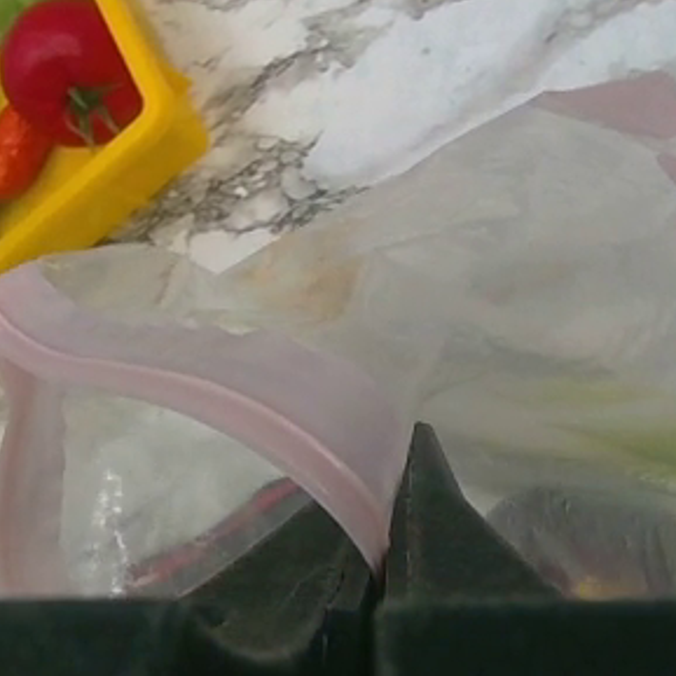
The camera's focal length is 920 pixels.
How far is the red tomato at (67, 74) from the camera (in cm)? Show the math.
Physical size ~ 6.9 cm
Endpoints: (10, 103), (119, 49)
Apparent size = sqrt((119 - 10)**2 + (103 - 49)**2) = 122 px
Distance from the camera = focal length * physical size / apparent size = 920 * 6.9 / 122 = 52.0 cm
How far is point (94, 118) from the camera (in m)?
0.517
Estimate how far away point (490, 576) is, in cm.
8.5
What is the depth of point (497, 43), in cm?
46.8
